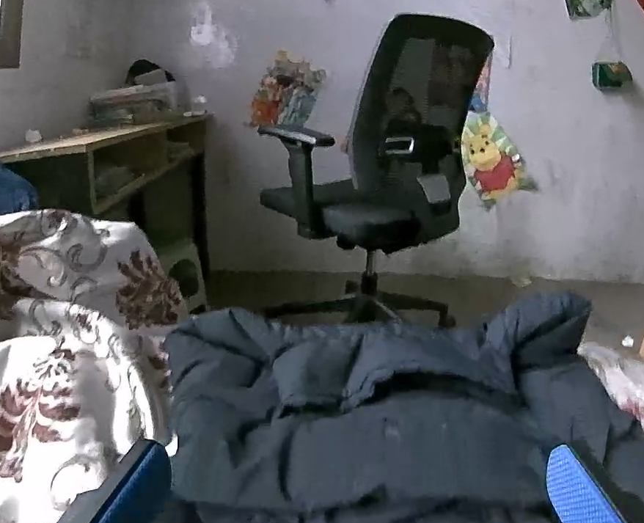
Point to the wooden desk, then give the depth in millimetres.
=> [118, 163], 994 millimeters
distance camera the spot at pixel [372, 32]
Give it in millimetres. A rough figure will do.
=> 1697 millimeters
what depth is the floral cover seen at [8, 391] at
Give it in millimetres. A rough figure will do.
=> 422 millimeters
